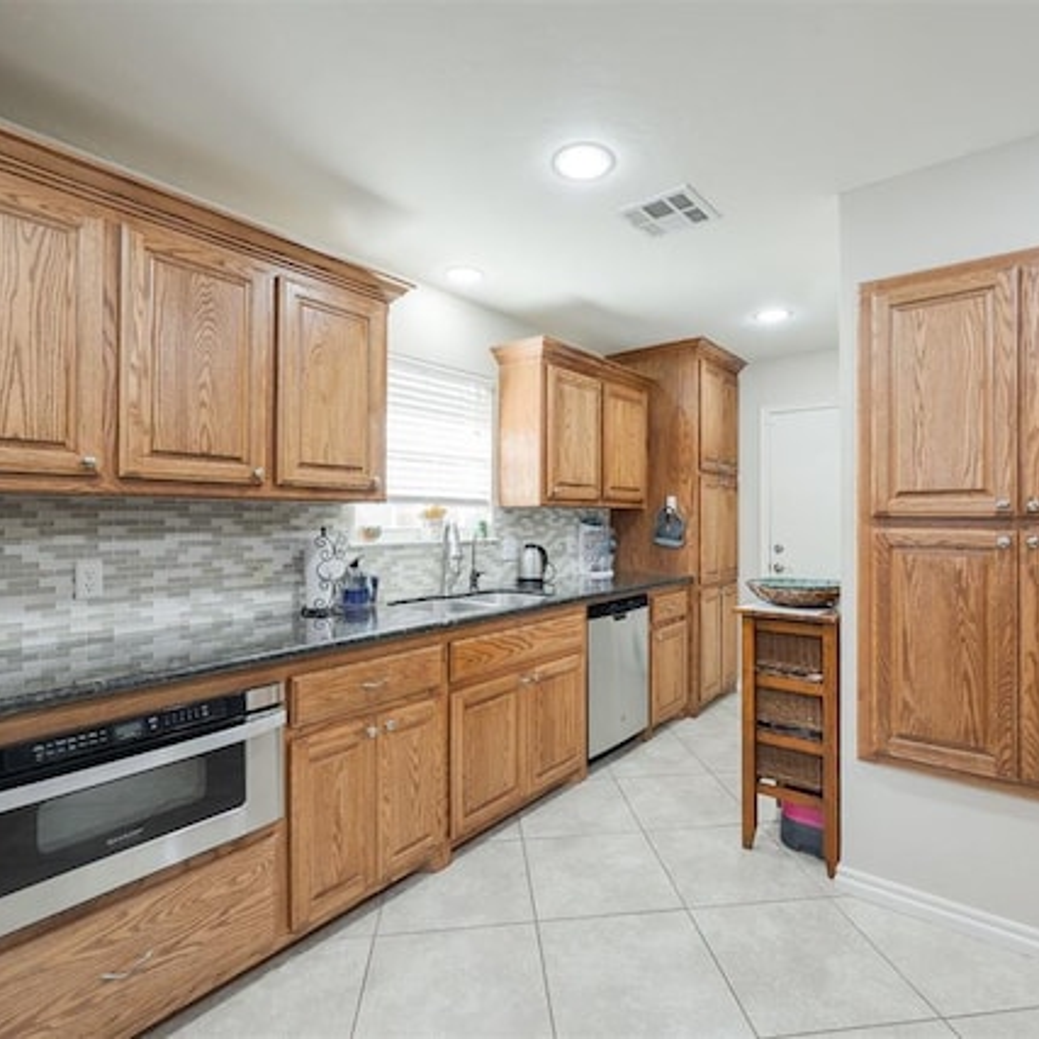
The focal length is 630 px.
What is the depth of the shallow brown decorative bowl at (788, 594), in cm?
246.3
